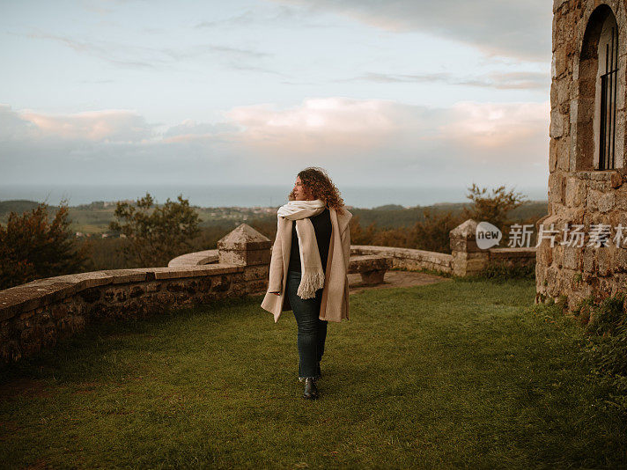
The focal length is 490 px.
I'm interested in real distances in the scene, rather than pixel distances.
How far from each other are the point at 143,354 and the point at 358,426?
2.67m

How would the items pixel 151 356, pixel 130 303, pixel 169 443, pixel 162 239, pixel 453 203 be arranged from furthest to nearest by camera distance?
pixel 453 203 → pixel 162 239 → pixel 130 303 → pixel 151 356 → pixel 169 443

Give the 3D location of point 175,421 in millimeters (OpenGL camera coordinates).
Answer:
(-995, -1346, -3583)

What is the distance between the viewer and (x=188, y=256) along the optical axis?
9887 mm

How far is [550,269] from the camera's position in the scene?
647 cm

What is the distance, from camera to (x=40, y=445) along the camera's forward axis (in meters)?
3.23

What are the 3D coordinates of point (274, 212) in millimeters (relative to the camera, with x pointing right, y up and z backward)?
(-1920, 1101, -24288)

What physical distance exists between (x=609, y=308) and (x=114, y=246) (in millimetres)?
15186

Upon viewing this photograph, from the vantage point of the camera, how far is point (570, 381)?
13.3ft

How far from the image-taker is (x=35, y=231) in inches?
415

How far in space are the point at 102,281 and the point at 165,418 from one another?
289 cm

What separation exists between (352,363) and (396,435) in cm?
158

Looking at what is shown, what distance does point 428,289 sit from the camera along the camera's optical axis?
886cm

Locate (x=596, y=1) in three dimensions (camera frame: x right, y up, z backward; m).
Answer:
(3.10, 2.56, -5.38)

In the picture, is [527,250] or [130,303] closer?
[130,303]

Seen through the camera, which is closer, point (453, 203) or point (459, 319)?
point (459, 319)

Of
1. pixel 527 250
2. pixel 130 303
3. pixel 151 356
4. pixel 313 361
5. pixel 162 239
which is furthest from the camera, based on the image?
pixel 162 239

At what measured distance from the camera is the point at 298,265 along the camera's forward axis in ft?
13.7

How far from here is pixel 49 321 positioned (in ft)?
16.8

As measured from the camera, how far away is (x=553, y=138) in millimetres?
6626

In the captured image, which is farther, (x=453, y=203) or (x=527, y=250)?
(x=453, y=203)

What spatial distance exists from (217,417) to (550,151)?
5612mm

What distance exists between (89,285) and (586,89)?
6337 mm
